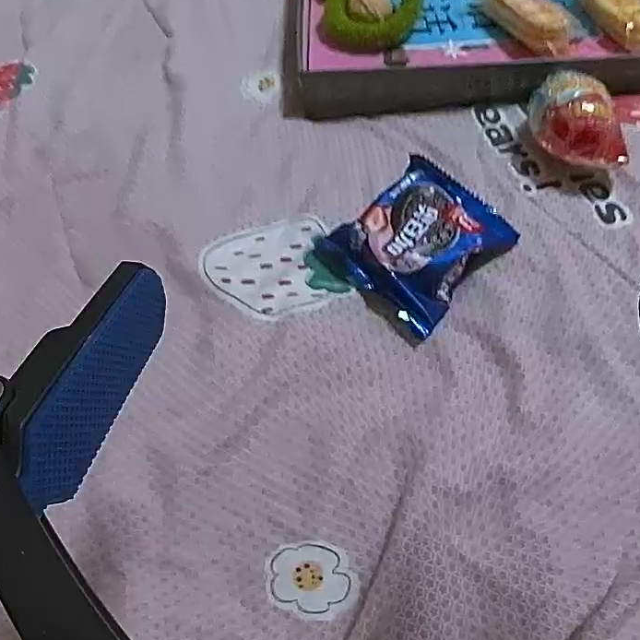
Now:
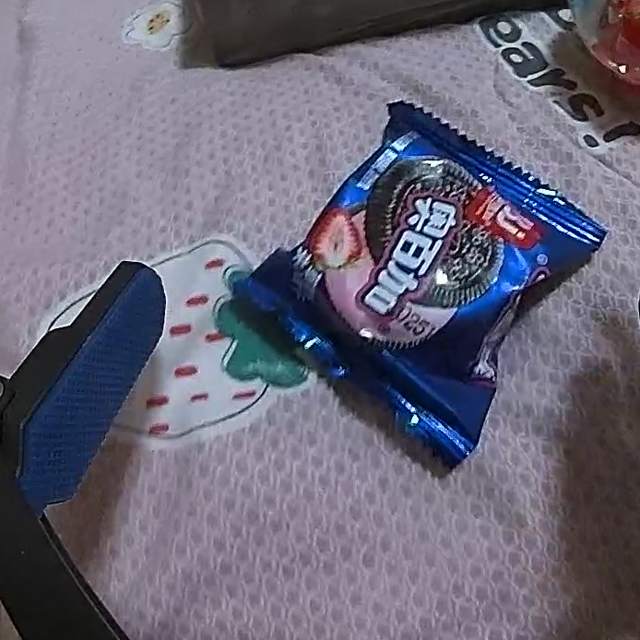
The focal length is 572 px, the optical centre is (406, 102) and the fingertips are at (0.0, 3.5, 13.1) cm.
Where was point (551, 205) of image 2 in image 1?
[492, 218]
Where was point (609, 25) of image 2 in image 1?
[546, 121]
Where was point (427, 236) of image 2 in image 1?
[421, 222]
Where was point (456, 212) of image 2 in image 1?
[438, 213]
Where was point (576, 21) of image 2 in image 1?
[530, 116]
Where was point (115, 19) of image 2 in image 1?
[235, 78]
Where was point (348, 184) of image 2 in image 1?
[383, 194]
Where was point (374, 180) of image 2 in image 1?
[398, 192]
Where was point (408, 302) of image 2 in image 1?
[408, 252]
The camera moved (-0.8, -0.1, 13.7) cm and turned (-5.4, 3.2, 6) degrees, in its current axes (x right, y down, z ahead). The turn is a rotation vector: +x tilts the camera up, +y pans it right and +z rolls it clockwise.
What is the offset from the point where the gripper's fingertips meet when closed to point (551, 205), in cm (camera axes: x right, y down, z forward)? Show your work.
Same point in image 1: (492, 218)
Lens distortion: small
Corrected for the turn = (492, 218) rotated by (5.4, -3.2, -6) degrees = (467, 155)
Parallax in x = 467 − 551 = -84 px
Pixels from centre = 467 − 406 = 61 px
Depth = (focal length × move right − pixels from centre × move ahead) / parallax = (572 × (-0.8) − 61 × 13.7) / (-84) = (-457.6 − 835.7) / (-84) = -1293.3 / (-84) = 15.4 cm
Right of the camera ≈ 4.0 cm
Down from the camera ≈ 2.9 cm
Offset = (right, down, depth) − fingertips = (4.0, 2.9, 15.4) − (0.0, 3.5, 13.1) = (4.0, -0.6, 2.3) cm
Between the fingers? no
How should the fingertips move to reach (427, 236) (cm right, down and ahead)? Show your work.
Same point in image 1: (421, 222)
Lens distortion: small
Corrected for the turn = (421, 222) rotated by (5.4, -3.2, -6) degrees = (399, 166)
Parallax in y = 166 − 236 = -70 px
Pixels from centre = 166 − 102 = 64 px
Depth = (focal length × move down − pixels from centre × move ahead) / parallax = (572 × (-0.1) − 64 × 13.7) / (-70) = (-57.2 − 876.8) / (-70) = -934 / (-70) = 13.3 cm
Right of the camera = (x − centre x) × depth / focal length = (427 − 406) × 13.3 / 572 = 0.5 cm
Down from the camera = (y − centre y) × depth / focal length = (236 − 102) × 13.3 / 572 = 3.1 cm
Offset = (right, down, depth) − fingertips = (0.5, 3.1, 13.3) − (0.0, 3.5, 13.1) = (0.5, -0.4, 0.2) cm
Between the fingers? yes
